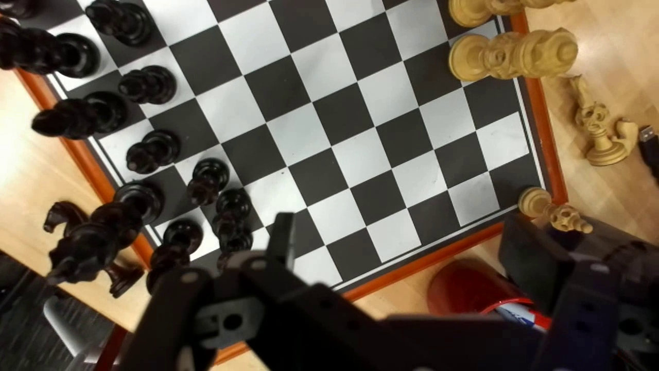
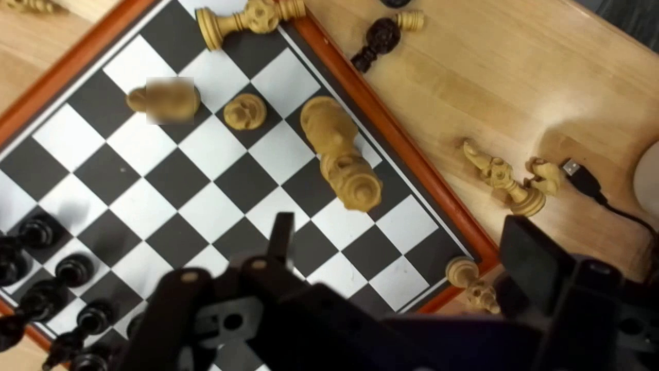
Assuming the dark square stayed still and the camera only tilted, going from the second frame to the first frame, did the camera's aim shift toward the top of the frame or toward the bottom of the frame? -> toward the bottom of the frame
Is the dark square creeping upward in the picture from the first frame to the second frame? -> no
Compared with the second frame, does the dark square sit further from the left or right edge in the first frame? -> left
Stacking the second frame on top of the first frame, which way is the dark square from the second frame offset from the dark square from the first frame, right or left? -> left
